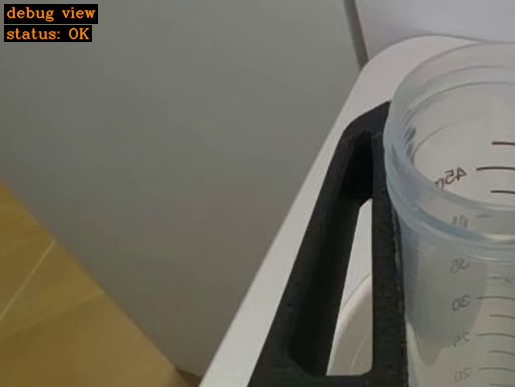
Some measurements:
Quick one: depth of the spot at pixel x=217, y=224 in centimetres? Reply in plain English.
The camera is 66.1 centimetres from the spot at pixel x=217, y=224.

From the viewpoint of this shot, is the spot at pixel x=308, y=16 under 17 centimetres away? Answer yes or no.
no

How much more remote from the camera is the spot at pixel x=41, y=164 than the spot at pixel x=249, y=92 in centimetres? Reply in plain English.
Something like 29.4 centimetres.

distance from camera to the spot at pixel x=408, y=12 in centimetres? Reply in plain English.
The depth is 32.6 centimetres.

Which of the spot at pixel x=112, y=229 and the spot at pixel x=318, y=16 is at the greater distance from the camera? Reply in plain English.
That would be the spot at pixel x=112, y=229.

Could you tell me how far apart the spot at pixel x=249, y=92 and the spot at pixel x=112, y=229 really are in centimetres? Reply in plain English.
About 38.3 centimetres.

